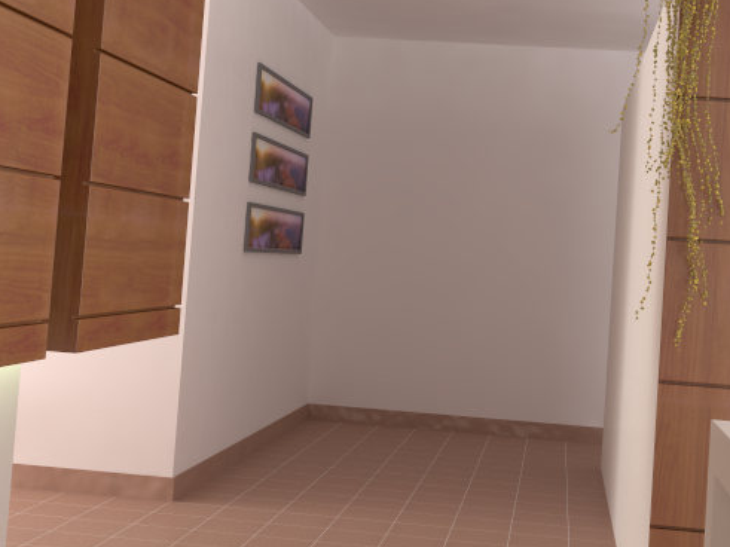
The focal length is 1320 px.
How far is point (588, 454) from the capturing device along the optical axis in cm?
785

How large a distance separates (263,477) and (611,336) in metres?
1.97

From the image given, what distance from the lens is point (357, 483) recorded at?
636 centimetres

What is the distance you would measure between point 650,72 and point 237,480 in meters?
2.75

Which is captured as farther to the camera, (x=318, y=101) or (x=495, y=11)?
(x=318, y=101)

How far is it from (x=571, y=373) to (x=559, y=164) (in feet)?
4.38

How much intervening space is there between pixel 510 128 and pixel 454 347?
4.76 feet

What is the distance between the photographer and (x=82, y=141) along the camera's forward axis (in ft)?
11.0

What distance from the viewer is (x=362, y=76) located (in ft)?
28.1

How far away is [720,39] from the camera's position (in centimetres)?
365

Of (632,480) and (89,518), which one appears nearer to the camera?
(632,480)

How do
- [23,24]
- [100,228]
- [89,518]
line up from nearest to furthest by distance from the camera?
[23,24], [100,228], [89,518]

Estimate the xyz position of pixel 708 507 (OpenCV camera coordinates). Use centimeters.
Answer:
(72, 49, 278)

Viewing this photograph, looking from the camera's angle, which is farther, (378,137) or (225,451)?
(378,137)

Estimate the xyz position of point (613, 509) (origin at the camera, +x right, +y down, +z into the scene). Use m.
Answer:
(1.07, 1.01, 5.74)

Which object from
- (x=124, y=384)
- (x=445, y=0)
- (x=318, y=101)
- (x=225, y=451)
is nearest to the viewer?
(x=124, y=384)

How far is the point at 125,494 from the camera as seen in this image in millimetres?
5686

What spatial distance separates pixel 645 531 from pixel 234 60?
10.5 feet

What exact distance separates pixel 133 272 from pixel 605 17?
424 centimetres

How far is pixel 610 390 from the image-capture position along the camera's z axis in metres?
6.72

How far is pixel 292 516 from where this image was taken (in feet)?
18.1

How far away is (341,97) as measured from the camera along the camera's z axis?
8.59m

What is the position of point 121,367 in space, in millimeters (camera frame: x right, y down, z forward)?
(-1035, 398, 5694)
